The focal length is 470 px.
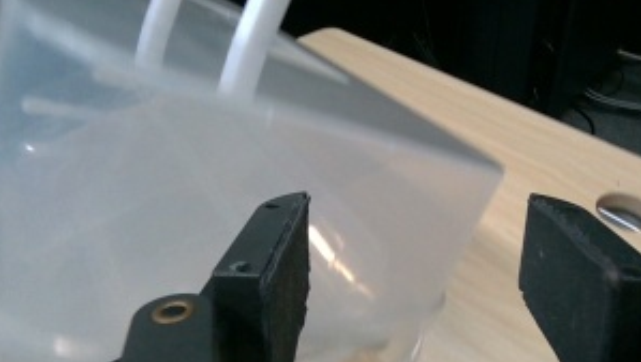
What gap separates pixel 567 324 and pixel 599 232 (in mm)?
17

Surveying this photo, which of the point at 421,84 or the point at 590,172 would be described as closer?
the point at 590,172

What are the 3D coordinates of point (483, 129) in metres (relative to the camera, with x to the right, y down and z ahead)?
(0.183, -0.058, 0.508)

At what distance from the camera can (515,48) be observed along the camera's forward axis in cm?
139.5

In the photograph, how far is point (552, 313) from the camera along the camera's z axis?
83 millimetres

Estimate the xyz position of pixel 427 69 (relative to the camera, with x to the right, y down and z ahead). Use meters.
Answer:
(0.149, -0.154, 0.634)

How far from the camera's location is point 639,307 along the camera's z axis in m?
0.06

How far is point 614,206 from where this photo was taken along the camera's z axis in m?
0.41

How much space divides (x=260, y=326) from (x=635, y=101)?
1935 mm

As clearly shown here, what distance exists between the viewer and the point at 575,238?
0.249 feet

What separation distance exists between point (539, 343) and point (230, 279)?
1.001ft

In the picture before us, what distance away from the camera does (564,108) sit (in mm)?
1565

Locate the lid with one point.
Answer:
[131, 183]

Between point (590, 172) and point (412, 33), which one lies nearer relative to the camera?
point (590, 172)

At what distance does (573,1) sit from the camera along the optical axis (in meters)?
1.25

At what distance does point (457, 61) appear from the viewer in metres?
1.59

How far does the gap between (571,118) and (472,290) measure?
1.49m

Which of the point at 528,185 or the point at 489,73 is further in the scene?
the point at 489,73
